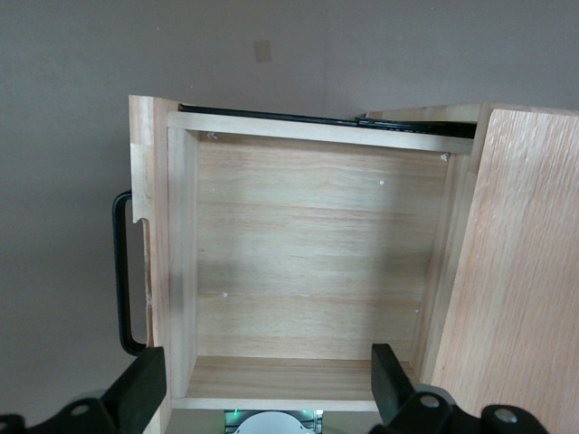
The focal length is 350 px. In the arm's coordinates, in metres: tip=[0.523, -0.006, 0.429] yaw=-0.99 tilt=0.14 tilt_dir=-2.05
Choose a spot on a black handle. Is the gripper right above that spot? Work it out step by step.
Black handle: at (120, 271)
Spot straight below the gripper: (265, 213)
Error right in the picture ≈ -0.136 m
Error up in the picture ≈ -0.039 m
Picture right, in the arm's axes = (cos(yaw), sin(yaw)) = (cos(-0.99), sin(-0.99)) = (0.549, -0.836)
Picture up, in the arm's axes = (-sin(yaw), cos(yaw)) = (0.836, 0.549)
Move = error right * picture right + error up * picture up = -0.136 * (0.549, -0.836) + (-0.039) * (0.836, 0.549) = (-0.107, 0.092) m
New position = tip + move = (0.523, -0.006) + (-0.107, 0.092) = (0.416, 0.086) m
Length of the move = sqrt((-0.107)^2 + 0.092^2) = 0.141 m
Lined up (within 0.02 m)? 0.141 >= 0.02, so no
